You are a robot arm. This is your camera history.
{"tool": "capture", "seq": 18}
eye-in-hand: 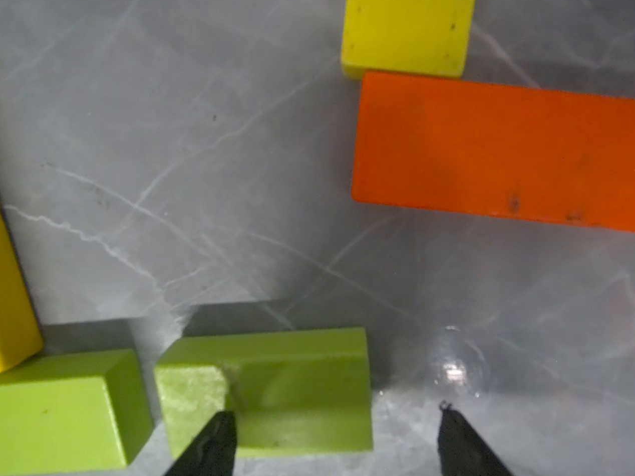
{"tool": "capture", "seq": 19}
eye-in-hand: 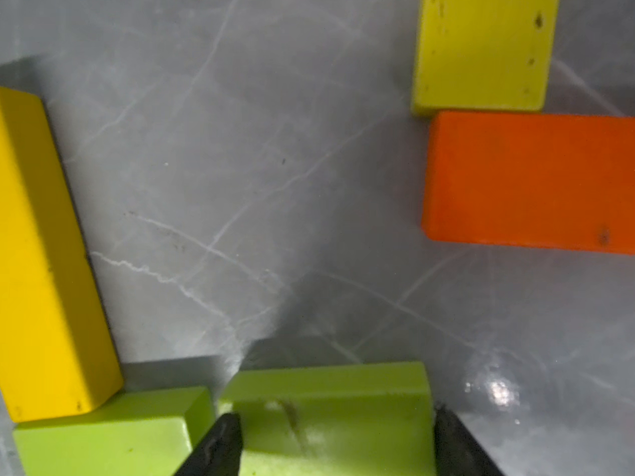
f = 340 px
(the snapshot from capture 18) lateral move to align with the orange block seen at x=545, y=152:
right 2 in
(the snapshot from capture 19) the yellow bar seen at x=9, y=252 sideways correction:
left 4 in
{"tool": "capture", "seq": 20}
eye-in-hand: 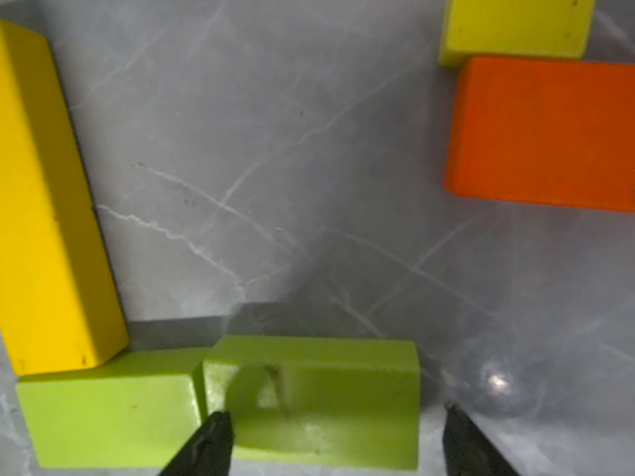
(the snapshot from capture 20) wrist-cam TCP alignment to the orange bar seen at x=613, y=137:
right 3 in, up 3 in
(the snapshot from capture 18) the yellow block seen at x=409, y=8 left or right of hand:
right
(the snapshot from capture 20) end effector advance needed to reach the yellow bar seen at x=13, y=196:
1 in
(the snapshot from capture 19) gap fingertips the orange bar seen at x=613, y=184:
4 in
